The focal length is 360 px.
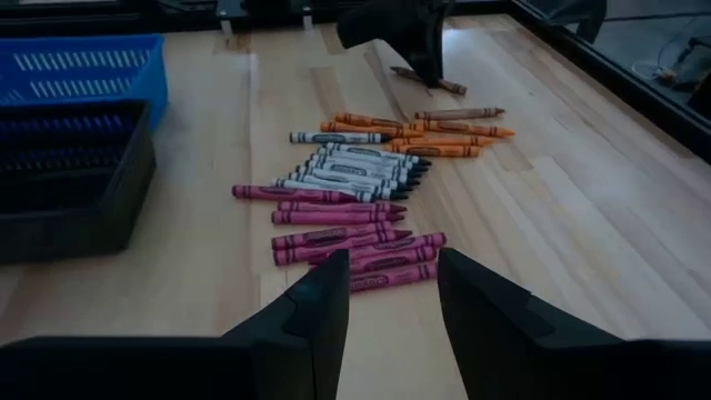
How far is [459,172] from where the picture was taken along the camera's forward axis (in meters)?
0.295

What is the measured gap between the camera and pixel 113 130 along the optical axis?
26.6 cm

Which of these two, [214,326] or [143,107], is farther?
[143,107]

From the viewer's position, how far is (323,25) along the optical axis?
50.2cm

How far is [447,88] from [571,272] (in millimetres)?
232

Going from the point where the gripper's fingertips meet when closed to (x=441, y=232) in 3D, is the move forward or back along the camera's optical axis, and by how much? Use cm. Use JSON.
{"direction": "forward", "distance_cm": 13.0}

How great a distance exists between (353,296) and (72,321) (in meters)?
0.157

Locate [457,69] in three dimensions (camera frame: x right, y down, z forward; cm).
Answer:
(11.5, -15.5, 42.3)

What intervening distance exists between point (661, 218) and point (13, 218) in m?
0.414

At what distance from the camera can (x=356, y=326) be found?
7.91 inches

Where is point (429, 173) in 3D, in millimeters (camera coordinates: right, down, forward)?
(57, -22, 292)

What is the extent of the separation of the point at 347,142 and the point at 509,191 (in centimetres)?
13.9

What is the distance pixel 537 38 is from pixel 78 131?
533mm

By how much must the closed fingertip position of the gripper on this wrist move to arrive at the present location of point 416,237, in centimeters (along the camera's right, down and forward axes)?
(2.7, 0.5, 12.9)

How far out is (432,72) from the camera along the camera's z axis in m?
0.380

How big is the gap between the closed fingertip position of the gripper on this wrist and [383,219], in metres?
0.139

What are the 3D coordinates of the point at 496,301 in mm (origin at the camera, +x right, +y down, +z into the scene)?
(27, 20, 71)

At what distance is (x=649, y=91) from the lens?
36.3 centimetres

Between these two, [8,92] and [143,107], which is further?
[8,92]

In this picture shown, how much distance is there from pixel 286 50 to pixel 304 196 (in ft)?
0.862

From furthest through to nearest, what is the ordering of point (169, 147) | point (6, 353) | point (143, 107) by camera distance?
point (169, 147) → point (143, 107) → point (6, 353)

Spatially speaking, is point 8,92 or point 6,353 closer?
point 6,353

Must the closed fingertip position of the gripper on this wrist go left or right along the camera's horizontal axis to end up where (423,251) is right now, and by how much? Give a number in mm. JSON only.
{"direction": "right", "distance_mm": 30}

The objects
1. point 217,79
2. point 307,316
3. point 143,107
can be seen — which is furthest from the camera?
point 217,79

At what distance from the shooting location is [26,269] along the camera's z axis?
0.221 metres

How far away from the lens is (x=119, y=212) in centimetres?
21.0

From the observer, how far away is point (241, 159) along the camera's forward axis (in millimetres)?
298
